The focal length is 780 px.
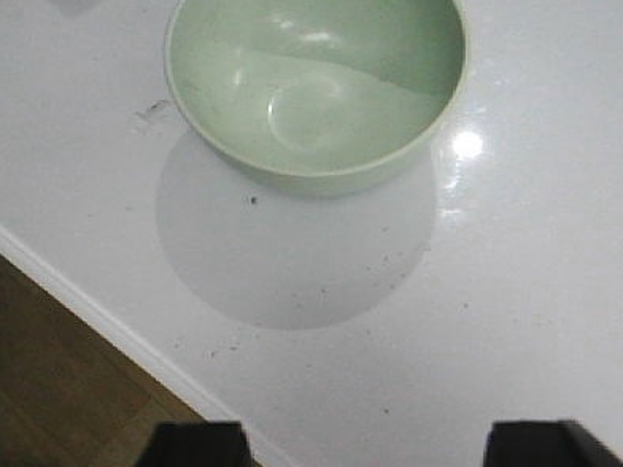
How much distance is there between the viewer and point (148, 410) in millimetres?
1146

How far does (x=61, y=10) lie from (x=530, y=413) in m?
0.324

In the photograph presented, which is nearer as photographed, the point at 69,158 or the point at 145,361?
the point at 145,361

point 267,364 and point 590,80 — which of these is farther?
point 590,80

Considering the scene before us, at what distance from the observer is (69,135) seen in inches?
15.99

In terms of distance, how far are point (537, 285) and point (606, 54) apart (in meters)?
0.140

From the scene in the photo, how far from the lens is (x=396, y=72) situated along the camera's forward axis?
1.289 ft

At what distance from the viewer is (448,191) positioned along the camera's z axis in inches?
15.05

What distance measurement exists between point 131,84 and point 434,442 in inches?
9.39

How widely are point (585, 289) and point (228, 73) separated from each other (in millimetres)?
198

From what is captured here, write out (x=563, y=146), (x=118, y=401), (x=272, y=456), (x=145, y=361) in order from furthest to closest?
(x=118, y=401), (x=563, y=146), (x=145, y=361), (x=272, y=456)

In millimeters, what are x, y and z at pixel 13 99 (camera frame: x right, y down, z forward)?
(-153, -69, 418)

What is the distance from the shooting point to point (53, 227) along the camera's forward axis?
38.4cm

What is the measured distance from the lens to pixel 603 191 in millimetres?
379

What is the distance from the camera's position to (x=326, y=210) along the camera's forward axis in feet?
1.248

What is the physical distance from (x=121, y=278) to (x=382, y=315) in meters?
0.123

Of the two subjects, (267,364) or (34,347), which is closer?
(267,364)

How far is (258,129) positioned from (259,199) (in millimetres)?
34

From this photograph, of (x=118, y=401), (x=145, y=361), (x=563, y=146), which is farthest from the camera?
(x=118, y=401)

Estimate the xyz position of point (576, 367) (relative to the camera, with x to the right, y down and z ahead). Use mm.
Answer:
(118, 60, 342)

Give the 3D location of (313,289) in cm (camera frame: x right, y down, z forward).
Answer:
(0.1, 2.6, 36.3)

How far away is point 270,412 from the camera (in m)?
0.340

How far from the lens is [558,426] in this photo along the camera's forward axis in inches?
4.17
